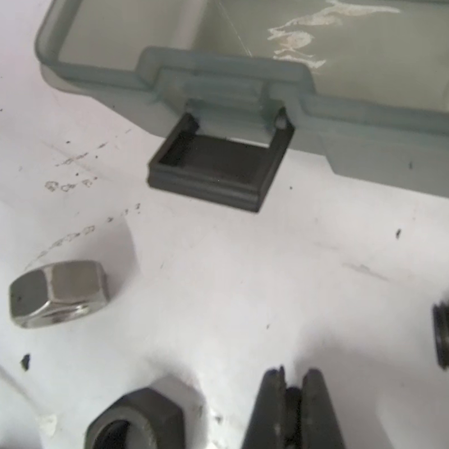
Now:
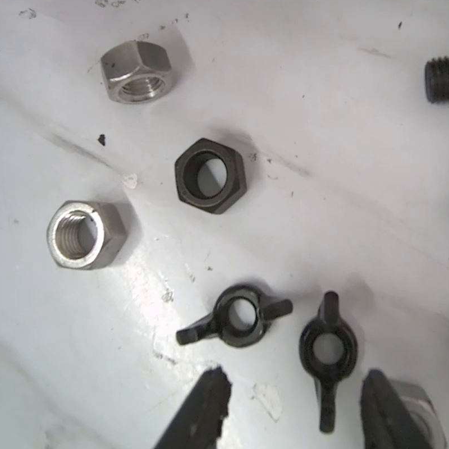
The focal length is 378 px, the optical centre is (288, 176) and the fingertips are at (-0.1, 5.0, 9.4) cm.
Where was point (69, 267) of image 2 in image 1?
out of view
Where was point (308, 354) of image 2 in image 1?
out of view
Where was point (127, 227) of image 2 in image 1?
out of view
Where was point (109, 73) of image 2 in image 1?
[15, 308]
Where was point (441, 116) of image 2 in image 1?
out of view
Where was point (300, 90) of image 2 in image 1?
[264, 317]
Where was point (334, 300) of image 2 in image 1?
out of view
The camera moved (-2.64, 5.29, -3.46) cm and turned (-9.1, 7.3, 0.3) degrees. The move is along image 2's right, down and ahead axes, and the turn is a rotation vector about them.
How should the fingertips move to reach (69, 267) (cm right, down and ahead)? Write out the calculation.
Same point in image 1: out of view, so can't triangulate
Estimated depth ≈ 13.9 cm
Right of the camera ≈ -8.0 cm
Down from the camera ≈ 3.2 cm
Offset = (right, down, depth) - fingertips = (-8.0, 3.2, 13.9) - (-0.1, 5.0, 9.4) = (-7.9, -1.8, 4.5) cm
Is that point where the fingertips would close? no
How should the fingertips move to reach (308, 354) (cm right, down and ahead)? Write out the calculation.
Same point in image 1: out of view, so can't triangulate
Estimated depth ≈ 13.2 cm
Right of the camera ≈ 0.7 cm
Down from the camera ≈ 5.9 cm
Offset = (right, down, depth) - fingertips = (0.7, 5.9, 13.2) - (-0.1, 5.0, 9.4) = (0.8, 0.9, 3.8) cm
Is that point where the fingertips would close? no
